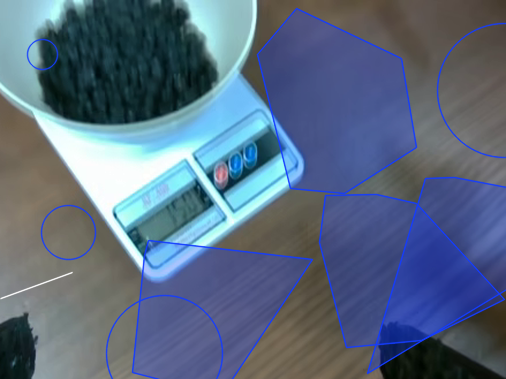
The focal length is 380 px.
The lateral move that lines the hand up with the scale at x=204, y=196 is 1cm left.
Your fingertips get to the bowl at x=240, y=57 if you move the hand 1cm right, 6cm up and 15cm forward.
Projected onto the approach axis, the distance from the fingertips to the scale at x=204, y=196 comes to 19cm.
